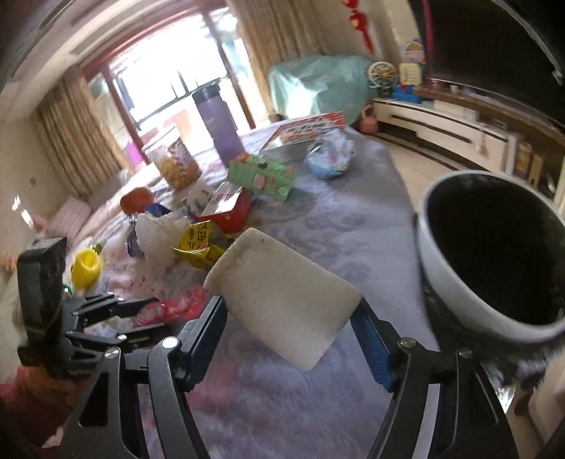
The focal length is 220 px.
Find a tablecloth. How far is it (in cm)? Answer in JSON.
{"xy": [353, 226], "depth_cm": 19.1}
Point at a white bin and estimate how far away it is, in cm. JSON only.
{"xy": [455, 282], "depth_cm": 9.7}
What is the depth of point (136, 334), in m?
0.14
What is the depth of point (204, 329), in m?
0.09
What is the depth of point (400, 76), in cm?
105.1
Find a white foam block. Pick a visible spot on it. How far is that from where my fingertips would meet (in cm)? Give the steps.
Where the fingertips would meet: at (289, 303), depth ≈ 12.9 cm
White foam block: at (282, 296), depth ≈ 10.8 cm
Forward = object depth - fingertip depth = 10.8 - 12.9 = -2.1 cm
Right of the fingertips ≈ -0.3 cm
Down from the fingertips ≈ -1.0 cm
Distance = sqrt(forward^2 + right^2 + down^2) = sqrt((-2.1)^2 + (-0.3)^2 + (-1.0)^2) = 2.3 cm
